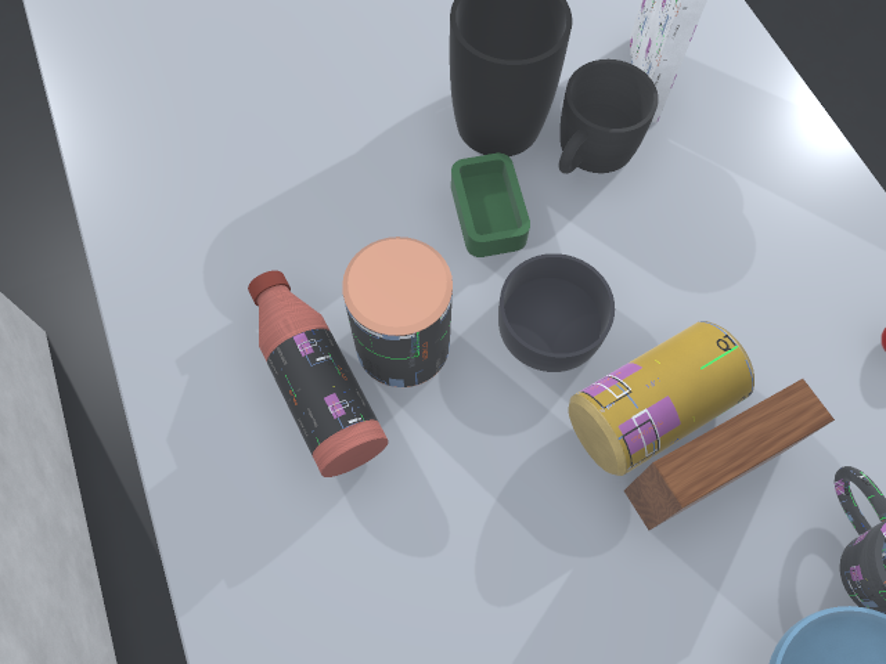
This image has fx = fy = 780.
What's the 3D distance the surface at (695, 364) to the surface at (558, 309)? 13 centimeters
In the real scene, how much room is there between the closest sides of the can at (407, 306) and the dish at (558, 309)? 4 centimeters
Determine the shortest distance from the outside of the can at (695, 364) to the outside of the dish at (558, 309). 2 centimeters
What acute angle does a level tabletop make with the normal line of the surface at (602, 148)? 2°
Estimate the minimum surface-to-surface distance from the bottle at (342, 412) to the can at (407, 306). 1 centimeter
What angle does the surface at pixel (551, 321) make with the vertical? 90°
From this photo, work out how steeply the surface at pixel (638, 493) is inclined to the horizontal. 90°
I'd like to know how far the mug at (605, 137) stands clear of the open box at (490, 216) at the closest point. 4 centimeters
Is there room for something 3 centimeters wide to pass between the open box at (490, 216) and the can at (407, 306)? yes
